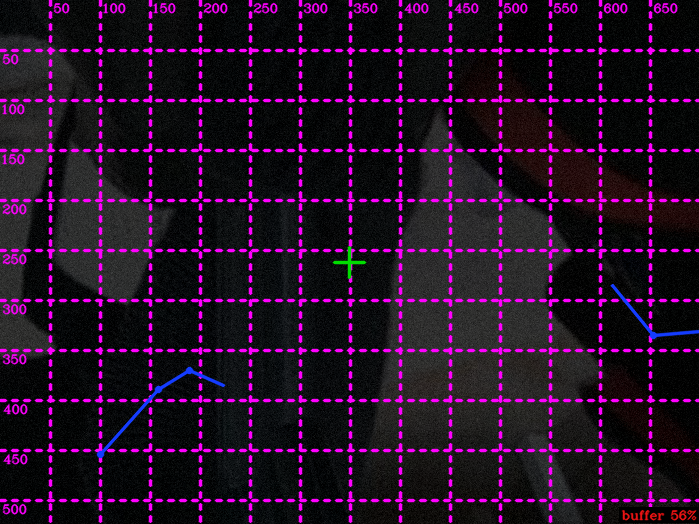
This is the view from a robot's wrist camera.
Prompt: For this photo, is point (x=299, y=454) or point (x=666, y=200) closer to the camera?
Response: Point (x=299, y=454)

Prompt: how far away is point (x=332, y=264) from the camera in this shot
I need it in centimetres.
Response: Approximately 9.2 centimetres

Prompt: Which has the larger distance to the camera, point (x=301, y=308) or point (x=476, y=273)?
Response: Point (x=476, y=273)

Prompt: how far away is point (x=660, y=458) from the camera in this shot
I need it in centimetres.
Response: Approximately 20.7 centimetres

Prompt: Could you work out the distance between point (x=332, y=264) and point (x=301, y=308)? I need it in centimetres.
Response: Approximately 0.6 centimetres

